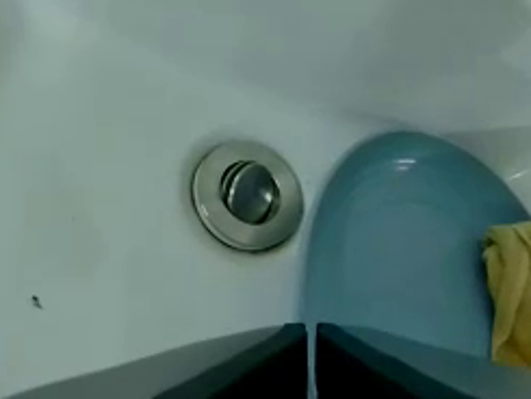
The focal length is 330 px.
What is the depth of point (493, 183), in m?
0.250
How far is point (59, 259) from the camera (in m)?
0.106
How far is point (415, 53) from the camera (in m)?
0.189
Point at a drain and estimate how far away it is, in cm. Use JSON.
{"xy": [245, 191], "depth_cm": 16.5}
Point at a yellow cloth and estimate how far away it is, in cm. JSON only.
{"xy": [525, 261], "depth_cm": 19.6}
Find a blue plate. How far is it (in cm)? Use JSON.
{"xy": [404, 211], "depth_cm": 21.2}
